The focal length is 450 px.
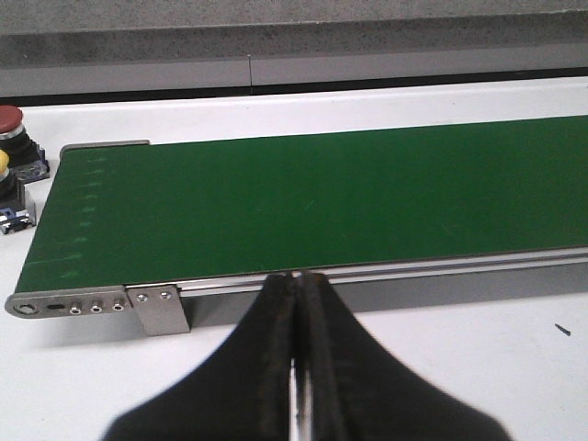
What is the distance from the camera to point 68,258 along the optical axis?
0.328 m

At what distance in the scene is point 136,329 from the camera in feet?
1.194

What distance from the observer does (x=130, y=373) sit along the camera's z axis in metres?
0.340

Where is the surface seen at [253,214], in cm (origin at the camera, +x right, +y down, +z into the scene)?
(-3.3, 1.1, 35.7)

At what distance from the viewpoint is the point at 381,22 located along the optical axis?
51.7cm

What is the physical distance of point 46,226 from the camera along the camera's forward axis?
0.348 meters

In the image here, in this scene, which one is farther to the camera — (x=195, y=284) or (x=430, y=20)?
(x=430, y=20)

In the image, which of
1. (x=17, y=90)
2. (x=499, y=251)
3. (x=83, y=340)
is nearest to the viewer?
(x=499, y=251)

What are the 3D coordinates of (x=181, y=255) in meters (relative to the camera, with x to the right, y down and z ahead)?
(-0.083, 0.041, 0.329)

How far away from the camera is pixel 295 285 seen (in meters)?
0.112

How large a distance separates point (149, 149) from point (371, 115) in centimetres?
27.5

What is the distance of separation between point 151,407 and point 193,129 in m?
0.497

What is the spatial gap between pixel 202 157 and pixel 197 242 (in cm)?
9.4

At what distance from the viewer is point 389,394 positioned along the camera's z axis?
2.51 inches

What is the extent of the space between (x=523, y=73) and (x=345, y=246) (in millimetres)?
432

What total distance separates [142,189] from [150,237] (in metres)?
0.052

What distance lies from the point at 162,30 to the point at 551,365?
488 millimetres

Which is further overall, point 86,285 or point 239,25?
point 239,25

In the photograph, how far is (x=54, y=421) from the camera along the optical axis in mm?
317

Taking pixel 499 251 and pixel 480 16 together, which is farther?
pixel 480 16

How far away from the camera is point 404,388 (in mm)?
66

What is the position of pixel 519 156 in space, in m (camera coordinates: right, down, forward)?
(0.199, -0.038, 0.401)

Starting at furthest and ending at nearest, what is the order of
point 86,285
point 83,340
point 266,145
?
point 266,145
point 83,340
point 86,285
